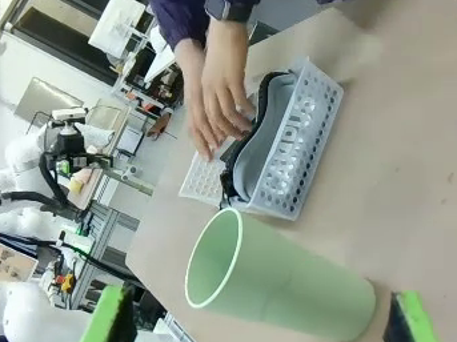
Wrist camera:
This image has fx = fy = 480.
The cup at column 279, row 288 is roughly 7.2cm across.
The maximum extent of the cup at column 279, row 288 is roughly 17.3cm.
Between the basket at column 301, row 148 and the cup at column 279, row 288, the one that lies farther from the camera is the basket.
